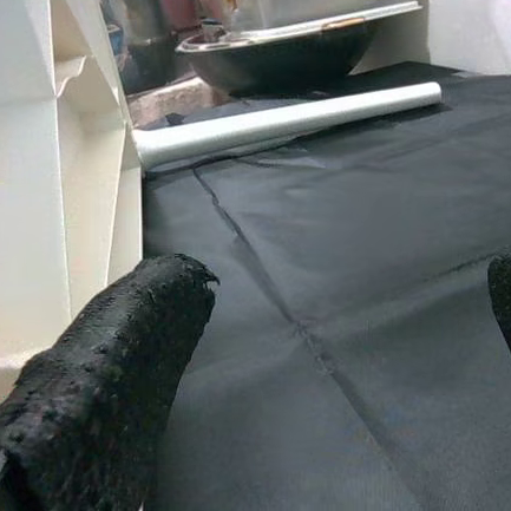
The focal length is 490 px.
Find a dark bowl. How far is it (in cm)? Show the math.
Location: (250, 67)
Edge pixels: (192, 67), (362, 54)
Apparent size = √((362 − 192)² + (67 − 54)²) = 170 px
Real size ≈ 30.5 cm
Distance from the camera = focal length × real size / apparent size = 490 × 30.5 / 170 = 87.9 cm
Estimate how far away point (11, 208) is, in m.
0.182
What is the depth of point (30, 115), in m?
0.199
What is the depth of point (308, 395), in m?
0.235
